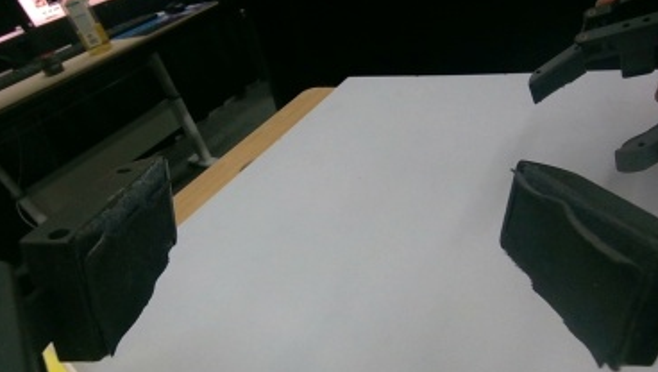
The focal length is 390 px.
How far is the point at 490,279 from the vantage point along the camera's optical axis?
28.9cm

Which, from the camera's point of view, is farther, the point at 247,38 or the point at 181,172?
the point at 247,38

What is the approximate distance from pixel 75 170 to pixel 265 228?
1.48 m

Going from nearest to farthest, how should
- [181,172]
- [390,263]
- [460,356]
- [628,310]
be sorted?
[628,310], [460,356], [390,263], [181,172]

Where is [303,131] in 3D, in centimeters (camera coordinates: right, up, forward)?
(-3.8, 7.9, 56.3)

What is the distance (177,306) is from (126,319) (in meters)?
0.30

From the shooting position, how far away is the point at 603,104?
43.1cm

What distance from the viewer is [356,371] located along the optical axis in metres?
0.26

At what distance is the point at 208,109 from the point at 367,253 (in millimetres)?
2316

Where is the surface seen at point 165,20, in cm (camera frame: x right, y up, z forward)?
(-58.2, 58.8, 135.9)

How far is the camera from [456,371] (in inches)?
9.53

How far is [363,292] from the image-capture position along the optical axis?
30.8cm

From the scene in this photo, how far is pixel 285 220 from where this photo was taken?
40.6 centimetres

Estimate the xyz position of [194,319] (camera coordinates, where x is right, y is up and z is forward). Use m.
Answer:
(-0.117, -0.115, 0.328)

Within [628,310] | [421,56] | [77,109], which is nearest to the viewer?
[628,310]

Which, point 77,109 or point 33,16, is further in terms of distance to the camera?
point 77,109

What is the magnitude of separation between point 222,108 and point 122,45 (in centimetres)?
137.4

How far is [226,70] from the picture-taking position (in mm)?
2502

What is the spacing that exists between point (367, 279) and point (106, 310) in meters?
0.26

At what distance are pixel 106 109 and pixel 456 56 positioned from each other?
151.2 centimetres

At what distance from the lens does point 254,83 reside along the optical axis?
8.927ft

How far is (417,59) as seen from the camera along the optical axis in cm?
102.4

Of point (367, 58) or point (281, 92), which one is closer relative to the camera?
point (367, 58)
